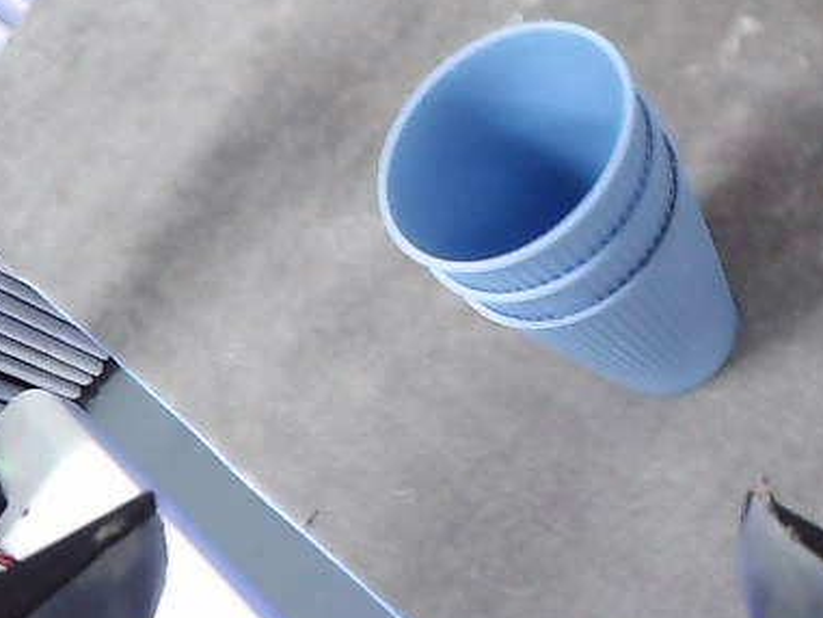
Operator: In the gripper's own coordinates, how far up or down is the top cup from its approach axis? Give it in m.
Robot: Roughly 0.006 m up.
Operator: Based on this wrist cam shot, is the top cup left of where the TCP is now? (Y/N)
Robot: N
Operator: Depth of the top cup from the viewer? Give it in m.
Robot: Around 0.333 m.
